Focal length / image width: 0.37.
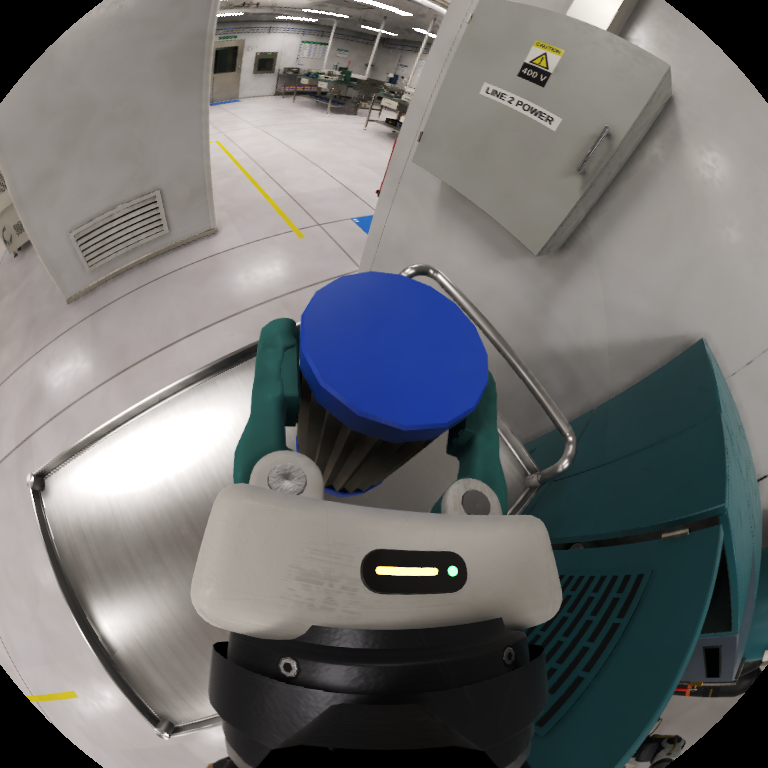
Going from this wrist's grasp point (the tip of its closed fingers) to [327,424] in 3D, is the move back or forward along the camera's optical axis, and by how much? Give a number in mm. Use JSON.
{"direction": "back", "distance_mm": 31}

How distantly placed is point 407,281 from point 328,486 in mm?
123

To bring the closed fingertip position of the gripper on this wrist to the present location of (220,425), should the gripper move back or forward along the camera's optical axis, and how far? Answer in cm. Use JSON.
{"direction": "forward", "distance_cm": 22.5}

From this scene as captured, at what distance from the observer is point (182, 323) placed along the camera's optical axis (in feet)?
4.208

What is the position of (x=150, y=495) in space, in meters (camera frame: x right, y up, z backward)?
(-0.312, -0.149, -0.273)

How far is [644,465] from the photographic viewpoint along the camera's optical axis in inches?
13.00

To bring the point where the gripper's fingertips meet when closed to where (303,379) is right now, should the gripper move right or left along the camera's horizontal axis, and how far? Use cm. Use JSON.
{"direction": "left", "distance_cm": 2.5}

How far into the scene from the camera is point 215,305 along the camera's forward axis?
1.388 m

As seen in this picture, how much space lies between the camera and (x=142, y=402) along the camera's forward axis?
30.3 centimetres

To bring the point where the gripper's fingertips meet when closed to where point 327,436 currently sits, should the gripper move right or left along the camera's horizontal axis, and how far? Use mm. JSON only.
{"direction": "left", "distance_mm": 19}

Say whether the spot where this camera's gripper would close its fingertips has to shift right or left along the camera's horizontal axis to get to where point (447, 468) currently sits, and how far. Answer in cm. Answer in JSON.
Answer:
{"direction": "right", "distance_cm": 9.6}

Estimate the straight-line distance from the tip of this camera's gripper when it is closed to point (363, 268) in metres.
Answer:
1.558

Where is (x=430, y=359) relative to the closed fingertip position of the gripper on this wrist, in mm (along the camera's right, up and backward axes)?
(16, -2, 34)

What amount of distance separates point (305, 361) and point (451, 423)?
0.147 ft

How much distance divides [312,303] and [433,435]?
0.056 m

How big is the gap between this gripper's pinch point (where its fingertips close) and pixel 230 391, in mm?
334

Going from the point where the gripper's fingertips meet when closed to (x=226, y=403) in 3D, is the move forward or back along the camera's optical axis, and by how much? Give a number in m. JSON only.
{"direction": "forward", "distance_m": 0.241}

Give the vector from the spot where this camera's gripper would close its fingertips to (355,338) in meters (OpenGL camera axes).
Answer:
(-0.007, 0.004, 0.038)

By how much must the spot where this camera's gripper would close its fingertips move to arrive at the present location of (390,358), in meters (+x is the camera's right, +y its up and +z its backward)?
(0.003, -0.002, 0.038)

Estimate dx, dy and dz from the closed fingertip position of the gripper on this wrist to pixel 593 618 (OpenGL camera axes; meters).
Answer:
(0.225, -0.261, -0.050)
